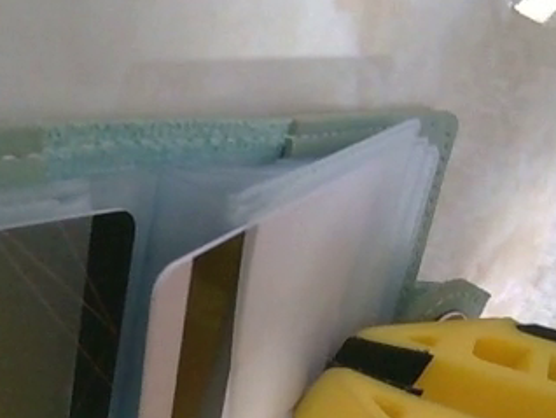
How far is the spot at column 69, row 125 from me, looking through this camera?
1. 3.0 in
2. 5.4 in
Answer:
1
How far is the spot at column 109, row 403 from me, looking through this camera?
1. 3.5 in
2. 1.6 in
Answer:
1
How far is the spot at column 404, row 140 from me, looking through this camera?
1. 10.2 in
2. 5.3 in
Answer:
2
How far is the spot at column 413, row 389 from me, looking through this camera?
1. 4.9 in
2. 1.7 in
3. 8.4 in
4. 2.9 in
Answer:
1
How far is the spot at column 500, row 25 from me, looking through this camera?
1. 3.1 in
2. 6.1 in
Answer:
2
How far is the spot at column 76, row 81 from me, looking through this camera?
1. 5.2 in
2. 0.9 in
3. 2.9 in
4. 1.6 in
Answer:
3
